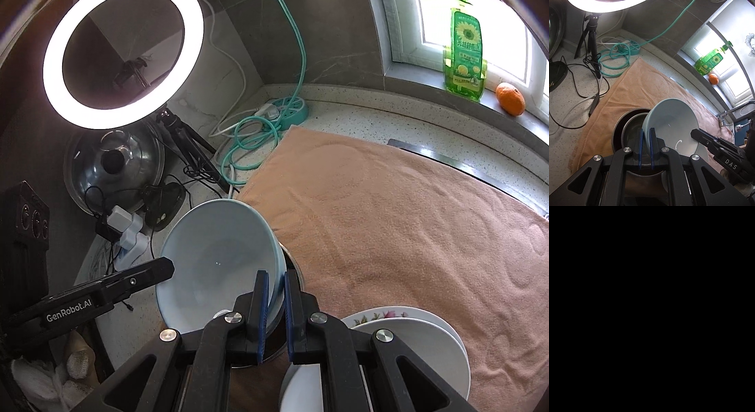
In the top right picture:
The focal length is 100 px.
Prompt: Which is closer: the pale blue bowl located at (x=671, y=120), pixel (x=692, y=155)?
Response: Going with pixel (x=692, y=155).

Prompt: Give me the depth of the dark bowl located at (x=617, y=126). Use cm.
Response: Around 16.5 centimetres.

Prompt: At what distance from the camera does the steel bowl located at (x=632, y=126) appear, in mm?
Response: 184 millimetres, roughly.

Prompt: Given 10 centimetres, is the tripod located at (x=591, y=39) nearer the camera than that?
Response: Nope

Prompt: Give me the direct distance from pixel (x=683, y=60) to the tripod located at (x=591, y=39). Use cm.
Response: I get 46.8 centimetres.

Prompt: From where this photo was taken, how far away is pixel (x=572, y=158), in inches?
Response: Somewhere near 5.5 inches.

